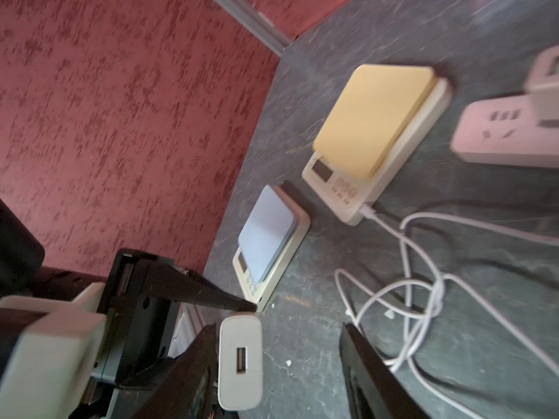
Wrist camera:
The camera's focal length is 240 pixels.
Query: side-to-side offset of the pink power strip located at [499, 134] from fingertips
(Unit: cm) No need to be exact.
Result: 17 cm right, roughly.
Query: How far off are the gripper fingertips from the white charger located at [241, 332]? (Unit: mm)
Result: 58 mm in a straight line.
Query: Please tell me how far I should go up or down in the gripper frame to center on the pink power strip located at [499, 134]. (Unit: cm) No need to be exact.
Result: Move the gripper 5 cm up.
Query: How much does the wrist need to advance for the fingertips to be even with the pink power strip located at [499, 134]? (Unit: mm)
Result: Roughly 123 mm.
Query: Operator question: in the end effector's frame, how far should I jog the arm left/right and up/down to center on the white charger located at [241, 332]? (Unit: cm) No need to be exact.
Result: You'd move 2 cm left and 4 cm down.
